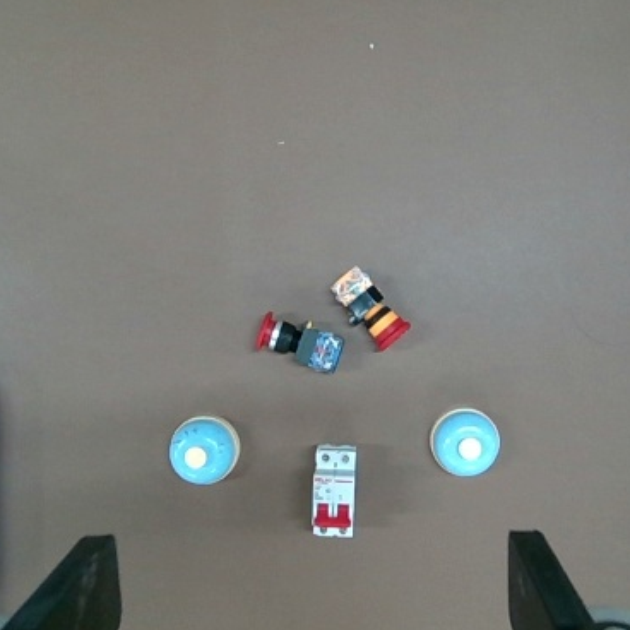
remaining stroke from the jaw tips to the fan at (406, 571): fan not visible
can see the bells: yes
